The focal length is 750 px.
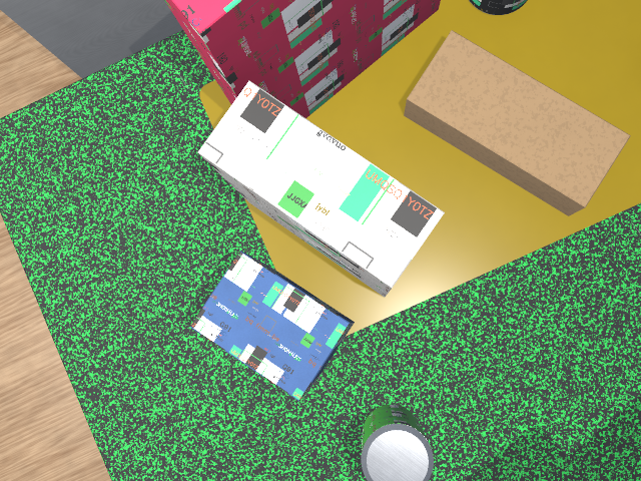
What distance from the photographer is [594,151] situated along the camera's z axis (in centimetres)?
63.9

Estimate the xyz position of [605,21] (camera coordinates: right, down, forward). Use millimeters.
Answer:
(267, -205, 706)

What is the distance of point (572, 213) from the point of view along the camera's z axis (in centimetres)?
67.5

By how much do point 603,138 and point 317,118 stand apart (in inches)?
10.06

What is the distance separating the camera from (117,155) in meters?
0.724

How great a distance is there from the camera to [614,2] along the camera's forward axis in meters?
0.708

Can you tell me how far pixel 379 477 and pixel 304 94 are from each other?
0.321 meters

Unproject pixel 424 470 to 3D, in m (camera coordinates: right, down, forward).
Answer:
(0.075, 0.167, 0.546)

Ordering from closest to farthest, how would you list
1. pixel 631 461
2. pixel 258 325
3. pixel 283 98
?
pixel 258 325 → pixel 283 98 → pixel 631 461

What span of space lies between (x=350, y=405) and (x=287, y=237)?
164mm

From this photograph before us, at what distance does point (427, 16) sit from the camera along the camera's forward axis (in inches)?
27.94

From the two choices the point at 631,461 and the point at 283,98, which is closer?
the point at 283,98

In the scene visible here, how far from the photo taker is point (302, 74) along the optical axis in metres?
0.603

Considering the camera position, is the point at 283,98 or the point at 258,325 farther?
the point at 283,98

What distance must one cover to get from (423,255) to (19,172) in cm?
39.7

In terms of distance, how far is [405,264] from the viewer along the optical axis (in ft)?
1.567

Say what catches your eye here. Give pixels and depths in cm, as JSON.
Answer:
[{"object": "can", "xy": [395, 446], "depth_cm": 54.9}, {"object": "box", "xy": [271, 325], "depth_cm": 53.1}]

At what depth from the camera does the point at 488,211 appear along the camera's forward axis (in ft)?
2.280
